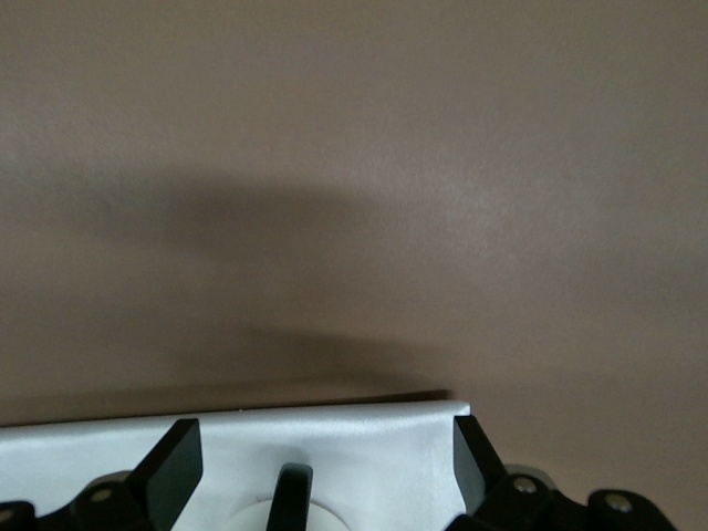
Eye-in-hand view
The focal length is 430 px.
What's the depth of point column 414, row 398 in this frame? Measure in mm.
230 mm
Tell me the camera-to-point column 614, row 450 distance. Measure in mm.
234 mm
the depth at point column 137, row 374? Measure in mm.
229 mm
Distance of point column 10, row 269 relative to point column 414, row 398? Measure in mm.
223 mm
